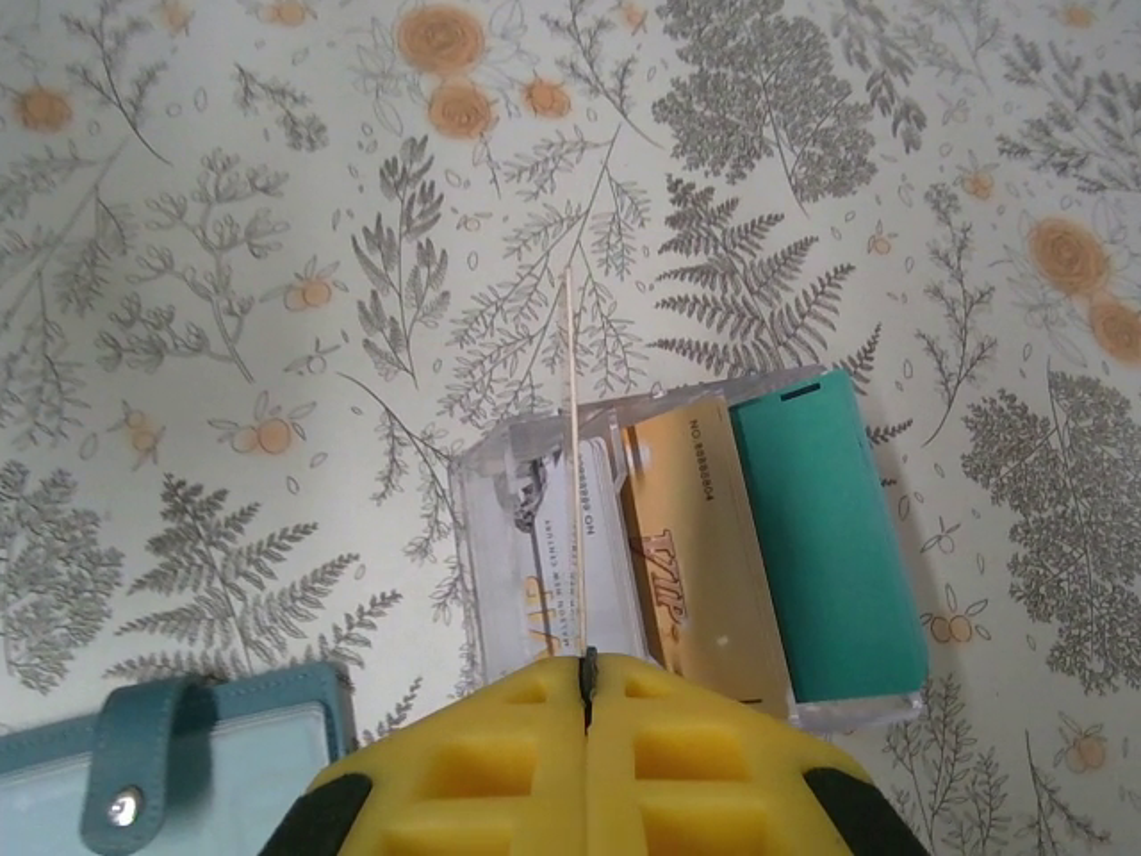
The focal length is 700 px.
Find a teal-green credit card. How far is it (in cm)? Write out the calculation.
Pixel: (833, 562)
Endpoints: (793, 386), (866, 697)
Span in the image = √((866 − 793)² + (697 − 386)²) = 319 px
Actual span ≈ 9.0 cm
Depth = focal length × actual span ÷ span in the image = 700 × 9.0 ÷ 319 = 19.7 cm
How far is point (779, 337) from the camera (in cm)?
28.6
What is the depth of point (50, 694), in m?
0.213
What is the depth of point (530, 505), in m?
0.222
